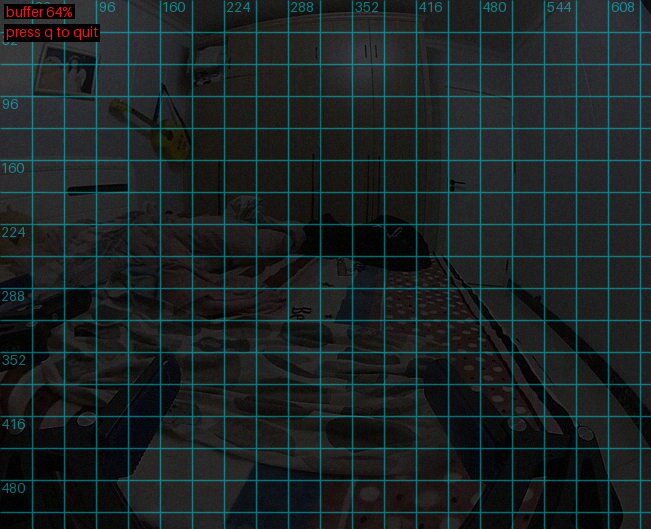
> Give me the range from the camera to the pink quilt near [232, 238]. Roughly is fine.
The z-distance from the camera to the pink quilt near [232, 238] is 1.1 m.
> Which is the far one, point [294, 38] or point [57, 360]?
Between point [57, 360] and point [294, 38], the one that lies farther from the camera is point [294, 38].
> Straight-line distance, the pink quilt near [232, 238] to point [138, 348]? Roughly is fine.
In the real scene, the pink quilt near [232, 238] and point [138, 348] are separated by 0.7 m, point to point.
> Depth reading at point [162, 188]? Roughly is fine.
Point [162, 188] sits 2.2 m from the camera.
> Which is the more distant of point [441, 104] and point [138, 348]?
Seen from the camera, of point [441, 104] and point [138, 348] the further one is point [441, 104].
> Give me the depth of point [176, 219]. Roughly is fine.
The distance from the camera to point [176, 219] is 1.0 m.
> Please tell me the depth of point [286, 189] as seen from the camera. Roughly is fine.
From where the picture was taken, point [286, 189] is about 2.3 m away.
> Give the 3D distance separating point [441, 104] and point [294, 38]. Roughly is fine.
The distance of point [441, 104] from point [294, 38] is about 1.5 m.
